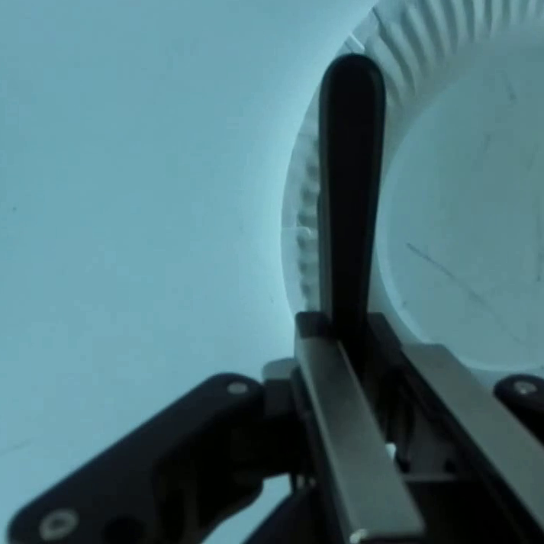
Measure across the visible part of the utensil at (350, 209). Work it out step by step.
Physical size ≈ 7.3 cm
Edge pixels: (349, 349), (353, 53)
Apparent size = √((353 − 349)² + (349 − 53)²) = 296 px
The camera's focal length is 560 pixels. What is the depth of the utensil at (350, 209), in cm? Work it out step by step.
Depth = focal length × physical size ÷ apparent size = 560 × 7.3 ÷ 296 = 13.8 cm
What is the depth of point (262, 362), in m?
0.24
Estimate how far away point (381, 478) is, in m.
0.09
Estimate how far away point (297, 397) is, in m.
0.12
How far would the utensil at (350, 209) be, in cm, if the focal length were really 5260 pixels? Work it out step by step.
Depth = focal length × physical size ÷ apparent size = 5260 × 7.3 ÷ 296 = 129.7 cm
